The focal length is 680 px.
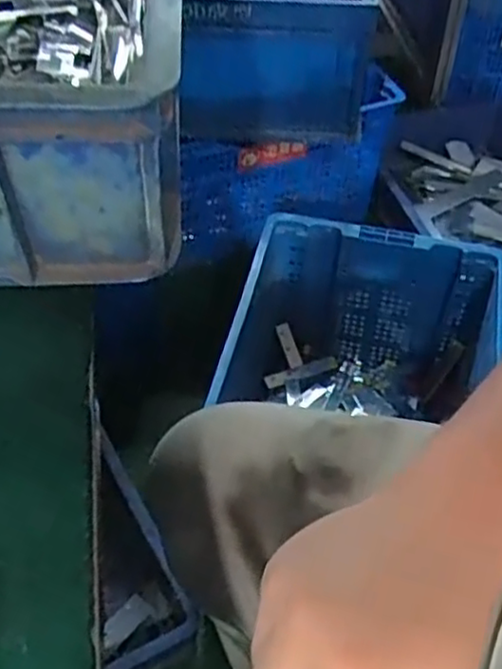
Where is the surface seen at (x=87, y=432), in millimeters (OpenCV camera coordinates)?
(-85, 52, 364)

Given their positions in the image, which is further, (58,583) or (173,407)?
(173,407)

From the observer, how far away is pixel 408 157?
1.814 meters

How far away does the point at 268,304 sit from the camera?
130.4 cm

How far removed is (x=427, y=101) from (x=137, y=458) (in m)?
1.320

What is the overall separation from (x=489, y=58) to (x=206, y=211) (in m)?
0.939

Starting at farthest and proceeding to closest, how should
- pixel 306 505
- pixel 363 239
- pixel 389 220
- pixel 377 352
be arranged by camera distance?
pixel 389 220 → pixel 377 352 → pixel 363 239 → pixel 306 505

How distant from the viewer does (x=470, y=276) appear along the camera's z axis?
1.160 meters

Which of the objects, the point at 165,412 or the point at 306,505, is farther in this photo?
the point at 165,412

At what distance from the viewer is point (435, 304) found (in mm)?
1217

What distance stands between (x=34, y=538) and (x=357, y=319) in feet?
3.346

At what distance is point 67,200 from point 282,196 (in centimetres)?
122.4

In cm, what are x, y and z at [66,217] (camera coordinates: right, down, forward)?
(-9.9, -6.2, 39.1)

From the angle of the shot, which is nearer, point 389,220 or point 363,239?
point 363,239

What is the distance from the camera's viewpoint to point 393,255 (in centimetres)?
118.1

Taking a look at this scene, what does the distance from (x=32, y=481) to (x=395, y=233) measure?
3.018 feet

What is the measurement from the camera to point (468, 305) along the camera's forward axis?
1.194m

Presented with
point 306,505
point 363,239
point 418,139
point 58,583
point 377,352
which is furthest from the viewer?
point 418,139

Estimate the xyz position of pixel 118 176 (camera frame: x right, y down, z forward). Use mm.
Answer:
(-68, -80, 372)

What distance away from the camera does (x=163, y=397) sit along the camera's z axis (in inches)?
50.65

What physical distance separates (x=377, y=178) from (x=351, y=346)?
0.414 metres

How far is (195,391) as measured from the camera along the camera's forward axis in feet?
4.369

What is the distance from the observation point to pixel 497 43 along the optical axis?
6.115 ft
